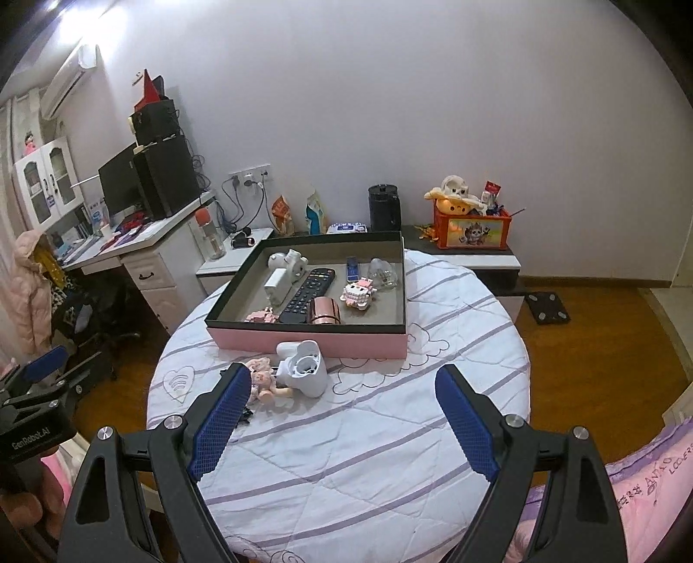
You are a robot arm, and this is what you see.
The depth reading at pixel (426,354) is 32.4 cm.
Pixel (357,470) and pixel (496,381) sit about 19.0 cm from each other.
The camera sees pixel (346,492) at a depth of 20.7 cm.
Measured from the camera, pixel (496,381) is 27.1 cm away.
